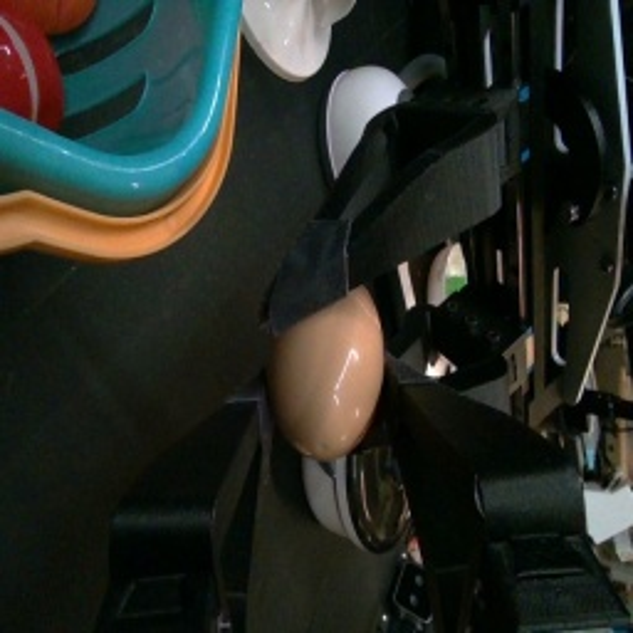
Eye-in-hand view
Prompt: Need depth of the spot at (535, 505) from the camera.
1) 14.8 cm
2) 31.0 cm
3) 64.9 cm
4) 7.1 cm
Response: 4

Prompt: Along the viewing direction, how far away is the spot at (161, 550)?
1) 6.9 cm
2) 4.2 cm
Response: 1

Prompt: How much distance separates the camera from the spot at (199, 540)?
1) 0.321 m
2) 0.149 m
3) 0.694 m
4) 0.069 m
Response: 4

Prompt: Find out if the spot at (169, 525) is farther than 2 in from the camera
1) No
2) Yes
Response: 2

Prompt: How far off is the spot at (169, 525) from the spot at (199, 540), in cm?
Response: 0.6 cm.

